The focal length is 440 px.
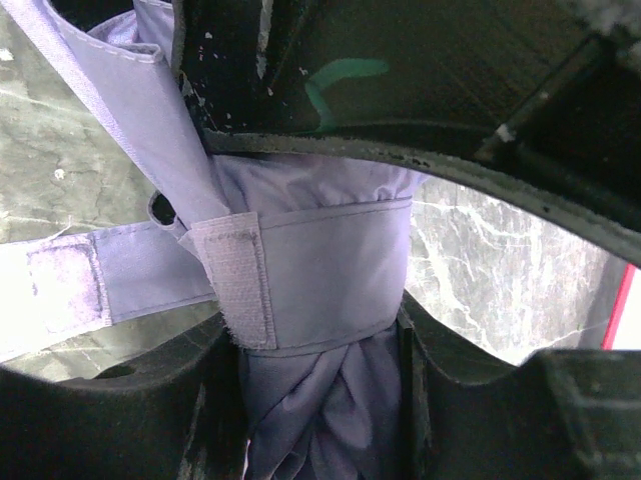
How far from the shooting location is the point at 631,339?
0.293 meters

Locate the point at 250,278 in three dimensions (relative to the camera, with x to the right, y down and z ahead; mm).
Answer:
(-15, 8, 93)

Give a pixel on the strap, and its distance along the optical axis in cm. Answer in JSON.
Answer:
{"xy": [311, 250], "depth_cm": 9.1}

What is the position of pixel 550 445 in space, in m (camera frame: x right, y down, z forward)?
(0.021, 0.019, 0.038)

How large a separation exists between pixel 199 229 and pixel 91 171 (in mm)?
45

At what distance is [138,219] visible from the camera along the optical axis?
128 mm

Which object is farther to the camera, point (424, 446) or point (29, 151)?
point (29, 151)

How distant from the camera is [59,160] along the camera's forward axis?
11.4 cm

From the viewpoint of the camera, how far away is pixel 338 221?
0.299 feet

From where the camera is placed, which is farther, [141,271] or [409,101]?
[141,271]

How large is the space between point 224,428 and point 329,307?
35mm

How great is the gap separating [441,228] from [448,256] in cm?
1.6

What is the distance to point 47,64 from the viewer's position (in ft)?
0.358

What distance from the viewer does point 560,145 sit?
4.9 centimetres

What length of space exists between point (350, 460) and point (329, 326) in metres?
0.032

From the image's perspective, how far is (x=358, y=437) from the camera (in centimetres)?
9.7

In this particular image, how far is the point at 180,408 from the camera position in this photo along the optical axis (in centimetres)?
7.1

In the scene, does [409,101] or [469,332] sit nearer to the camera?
[409,101]
